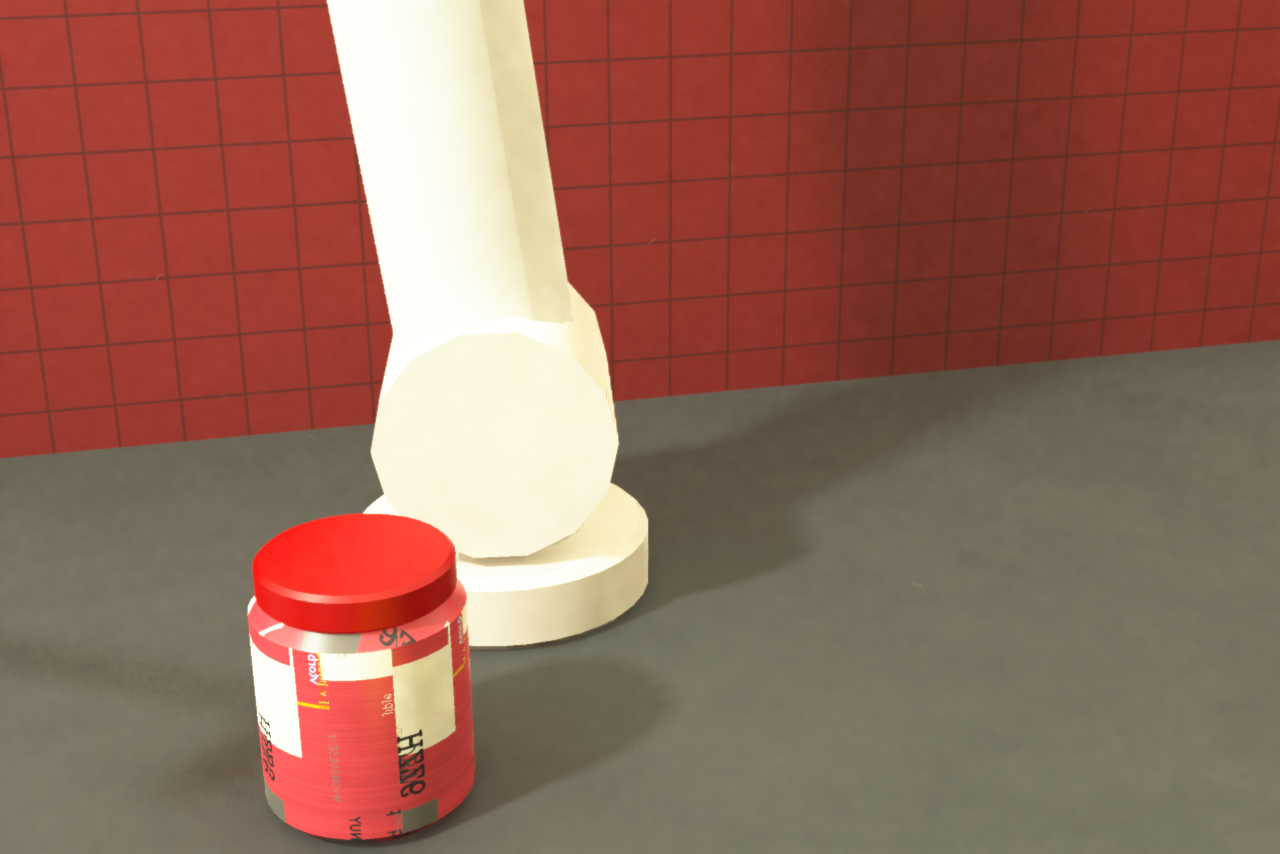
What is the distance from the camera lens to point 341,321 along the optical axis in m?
1.006

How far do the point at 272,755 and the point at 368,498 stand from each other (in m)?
0.308

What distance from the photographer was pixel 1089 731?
2.320 ft

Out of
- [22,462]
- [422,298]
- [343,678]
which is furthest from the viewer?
[22,462]

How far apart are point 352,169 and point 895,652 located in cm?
42.3

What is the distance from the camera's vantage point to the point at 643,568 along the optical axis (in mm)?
812

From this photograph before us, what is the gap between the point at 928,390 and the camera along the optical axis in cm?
108.1

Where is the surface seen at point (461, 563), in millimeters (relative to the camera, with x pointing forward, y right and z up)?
(776, -80, -61)

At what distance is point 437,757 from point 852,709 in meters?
0.186

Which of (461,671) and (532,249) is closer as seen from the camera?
(461,671)

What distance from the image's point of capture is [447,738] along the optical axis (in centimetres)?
63.5

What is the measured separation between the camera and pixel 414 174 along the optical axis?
72.2 cm

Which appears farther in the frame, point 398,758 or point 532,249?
point 532,249

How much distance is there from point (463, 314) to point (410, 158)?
0.070 m

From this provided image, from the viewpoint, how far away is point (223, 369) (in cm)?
100.0

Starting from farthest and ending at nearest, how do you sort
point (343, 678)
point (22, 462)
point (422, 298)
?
1. point (22, 462)
2. point (422, 298)
3. point (343, 678)

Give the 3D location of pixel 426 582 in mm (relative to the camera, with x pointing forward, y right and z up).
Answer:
(612, -75, -55)

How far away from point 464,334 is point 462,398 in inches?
1.13

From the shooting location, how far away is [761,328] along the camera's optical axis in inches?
42.23

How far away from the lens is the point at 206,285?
38.59 inches

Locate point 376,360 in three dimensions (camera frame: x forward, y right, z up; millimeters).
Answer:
(1020, -155, 39)

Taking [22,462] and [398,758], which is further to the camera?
[22,462]
